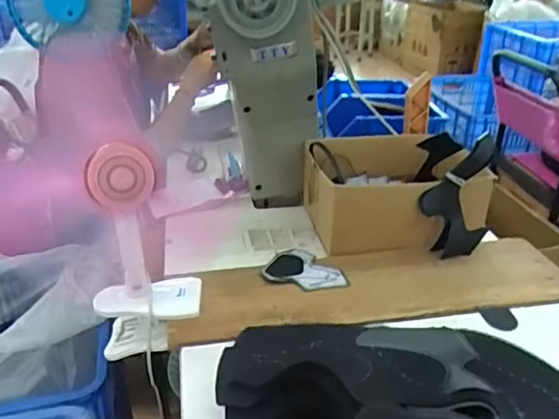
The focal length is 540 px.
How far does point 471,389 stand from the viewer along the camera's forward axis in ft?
1.543

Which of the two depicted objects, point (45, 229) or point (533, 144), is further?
point (533, 144)

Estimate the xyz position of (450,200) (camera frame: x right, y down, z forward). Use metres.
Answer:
(0.255, -0.014, 0.803)

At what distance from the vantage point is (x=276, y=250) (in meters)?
0.870

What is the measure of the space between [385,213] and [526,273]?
217 mm

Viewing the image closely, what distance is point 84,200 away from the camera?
1.316m

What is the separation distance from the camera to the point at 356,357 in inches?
19.90

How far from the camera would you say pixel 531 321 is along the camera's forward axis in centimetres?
69.0

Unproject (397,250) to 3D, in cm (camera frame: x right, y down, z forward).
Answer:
(18.5, 6.4, 84.3)

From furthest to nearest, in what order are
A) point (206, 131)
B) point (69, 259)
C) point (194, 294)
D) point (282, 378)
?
point (206, 131)
point (69, 259)
point (194, 294)
point (282, 378)

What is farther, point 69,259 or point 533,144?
point 533,144

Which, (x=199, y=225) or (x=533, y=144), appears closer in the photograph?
(x=199, y=225)

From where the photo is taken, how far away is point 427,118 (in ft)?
3.347

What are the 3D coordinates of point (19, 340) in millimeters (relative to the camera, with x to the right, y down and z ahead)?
(-439, 221, 908)

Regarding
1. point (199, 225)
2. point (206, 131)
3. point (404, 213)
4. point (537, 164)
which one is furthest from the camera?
point (537, 164)

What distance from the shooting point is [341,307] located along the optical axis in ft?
2.359

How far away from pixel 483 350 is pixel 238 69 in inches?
23.63

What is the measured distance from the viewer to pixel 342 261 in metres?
0.841

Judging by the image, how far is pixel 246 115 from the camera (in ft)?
3.044

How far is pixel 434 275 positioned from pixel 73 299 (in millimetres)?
657

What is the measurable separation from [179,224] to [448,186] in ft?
1.537

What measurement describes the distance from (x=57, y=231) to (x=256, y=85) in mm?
756

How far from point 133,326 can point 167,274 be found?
0.100 m
